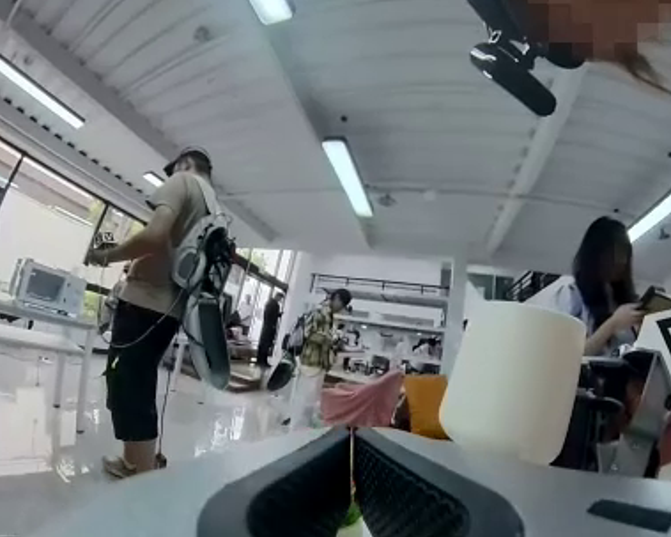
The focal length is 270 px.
Prompt: What's the depth of point <289, 208> in this frame?
a) 4.1 m
b) 1.2 m
c) 2.7 m
d) 1.8 m
Response: a) 4.1 m

Prompt: is point <493, 210> nearer to camera compared to point <425, 229>
a) Yes
b) No
Response: a) Yes

Prompt: Please compare point <149, 128> and point <408, 66> and say which is nearer to the camera.
a) point <408, 66>
b) point <149, 128>
Response: a) point <408, 66>

Prompt: what depth is point <563, 229> at
a) 4.8 m
b) 8.0 m
c) 13.2 m
d) 2.9 m
Response: d) 2.9 m

Prompt: what is distance of point <372, 146> to the camera
a) 4.5 m
b) 1.5 m
c) 2.5 m
d) 7.8 m
Response: c) 2.5 m

Prompt: How far is point <289, 208> from point <493, 210>?
a) 2.9 m
b) 5.4 m
Response: a) 2.9 m

